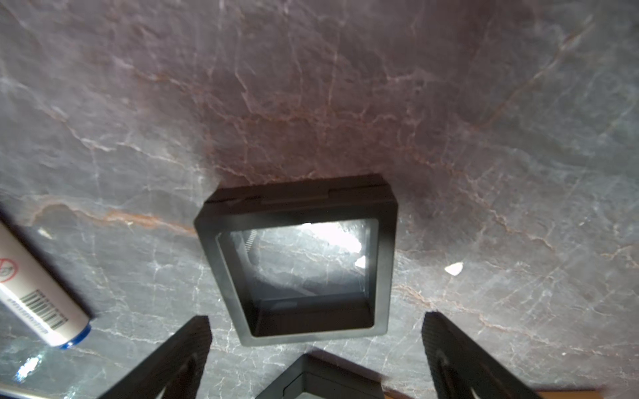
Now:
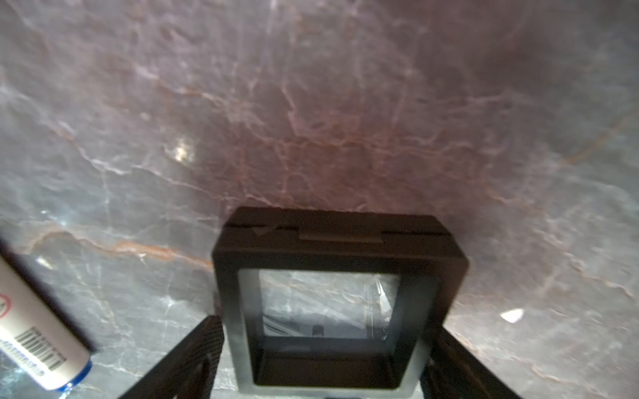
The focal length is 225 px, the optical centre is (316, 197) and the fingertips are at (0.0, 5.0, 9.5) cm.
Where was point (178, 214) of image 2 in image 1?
[158, 185]
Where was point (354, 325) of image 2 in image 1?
[319, 282]
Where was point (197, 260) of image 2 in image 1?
[178, 226]
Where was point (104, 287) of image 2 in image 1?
[98, 254]
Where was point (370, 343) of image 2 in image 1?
[348, 295]
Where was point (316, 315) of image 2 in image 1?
[285, 274]
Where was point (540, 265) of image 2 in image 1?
[470, 221]
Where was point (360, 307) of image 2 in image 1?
[322, 265]
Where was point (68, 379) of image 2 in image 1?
[69, 338]
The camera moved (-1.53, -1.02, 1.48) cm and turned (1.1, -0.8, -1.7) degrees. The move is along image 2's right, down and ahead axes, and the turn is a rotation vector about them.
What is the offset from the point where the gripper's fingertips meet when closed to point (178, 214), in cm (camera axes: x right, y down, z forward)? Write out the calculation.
In image 1: (158, 185)
Lens distortion: small
With the camera's turn undone = (158, 185) rotated by (-1.1, 0.8, 1.7) degrees = (163, 185)
Disparity in y = 185 − 214 = -29 px
Pixels from centre = 185 − 197 = -12 px
Depth = (focal length × move down − pixels from centre × move ahead) ÷ disparity = (225 × (-1.02) − (-12) × 1.48) ÷ (-29) = (-229.5 − (-17.76)) ÷ (-29) = -211.74 ÷ (-29) = 7.3 cm
Right of the camera = (x − centre x) × depth ÷ focal length = (178 − 316) × 7.3 ÷ 225 = -4.5 cm
Down from the camera = (y − centre y) × depth ÷ focal length = (214 − 197) × 7.3 ÷ 225 = 0.6 cm
From the fingertips = (right, down, depth) − fingertips = (-4.5, 0.6, 7.3) − (0.0, 5.0, 9.5) = (-4.5, -4.4, -2.2) cm
Between the fingers? no
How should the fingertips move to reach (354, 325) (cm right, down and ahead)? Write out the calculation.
In image 1: (319, 282)
Lens distortion: small
With the camera's turn undone = (319, 282) rotated by (-1.1, 0.8, 1.7) degrees = (320, 287)
Disparity in y = 287 − 325 = -38 px
Pixels from centre = 287 − 197 = 90 px
Depth = (focal length × move down − pixels from centre × move ahead) ÷ disparity = (225 × (-1.02) − 90 × 1.48) ÷ (-38) = (-229.5 − 133.2) ÷ (-38) = -362.7 ÷ (-38) = 9.5 cm
Right of the camera ≈ 1.6 cm
Down from the camera ≈ 5.1 cm
From the fingertips = (right, down, depth) − fingertips = (1.6, 5.1, 9.5) − (0.0, 5.0, 9.5) = (1.6, 0.1, 0.0) cm
Between the fingers? yes
